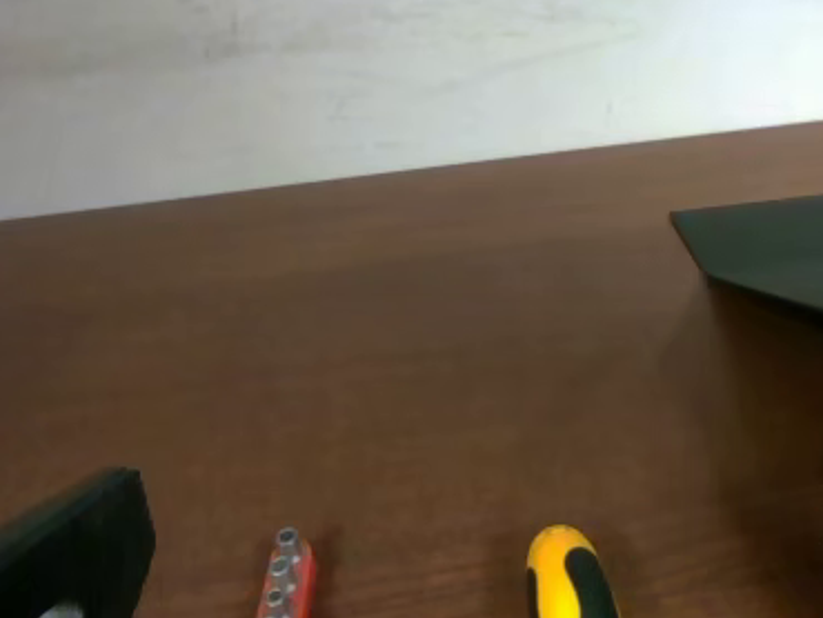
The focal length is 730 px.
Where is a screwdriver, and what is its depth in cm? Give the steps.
Position in the image: (561, 607)
Endpoints: (528, 590), (607, 582)
Span in the image = √((607 - 528)² + (590 - 582)²) = 79 px
Real span ≈ 2.7 cm
Depth = focal length · real span / span in the image = 730 · 2.7 / 79 = 24.9 cm
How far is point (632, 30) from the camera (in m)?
0.597
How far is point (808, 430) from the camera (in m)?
0.332
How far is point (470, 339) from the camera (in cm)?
41.8
